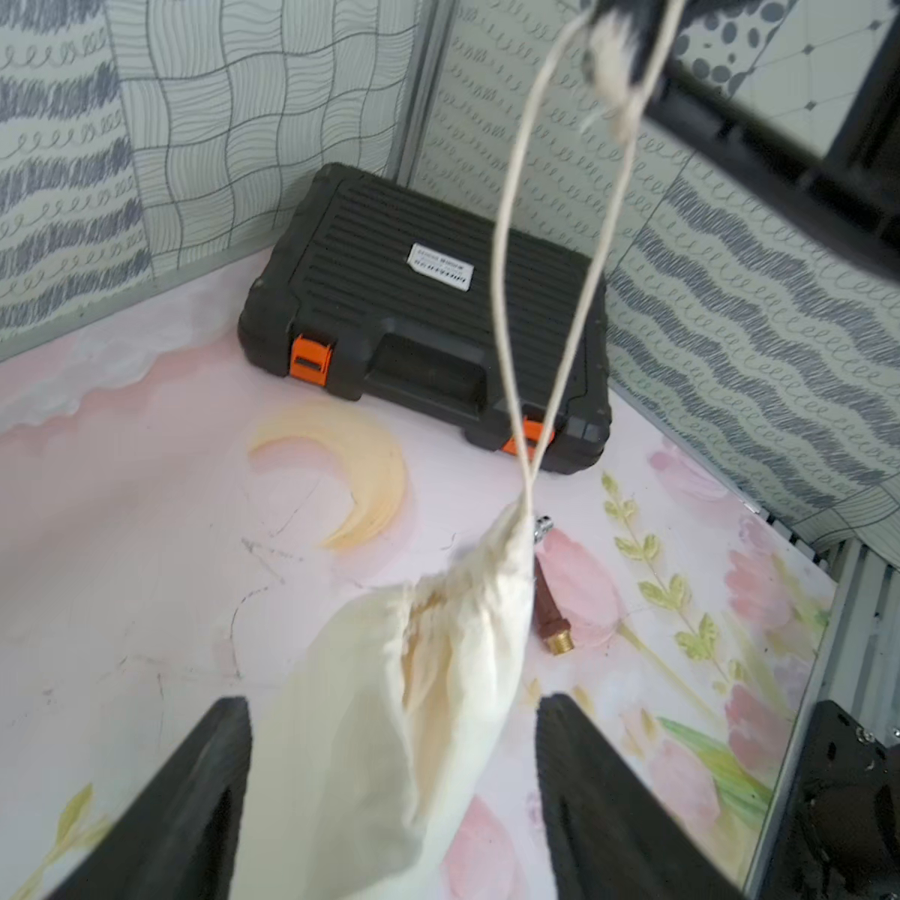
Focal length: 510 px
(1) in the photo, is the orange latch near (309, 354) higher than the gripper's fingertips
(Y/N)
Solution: Y
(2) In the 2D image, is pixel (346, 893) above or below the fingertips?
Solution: below
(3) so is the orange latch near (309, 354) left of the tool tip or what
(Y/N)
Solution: Y
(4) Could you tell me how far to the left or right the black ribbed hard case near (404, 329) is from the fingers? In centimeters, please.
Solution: 1.2cm to the right
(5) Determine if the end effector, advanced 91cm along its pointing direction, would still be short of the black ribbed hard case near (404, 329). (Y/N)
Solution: N
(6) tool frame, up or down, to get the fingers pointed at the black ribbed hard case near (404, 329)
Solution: down
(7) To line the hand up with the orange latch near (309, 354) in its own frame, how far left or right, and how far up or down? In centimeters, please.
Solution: 7.8cm to the left / 6.0cm down
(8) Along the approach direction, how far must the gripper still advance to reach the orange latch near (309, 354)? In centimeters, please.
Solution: 39.4cm
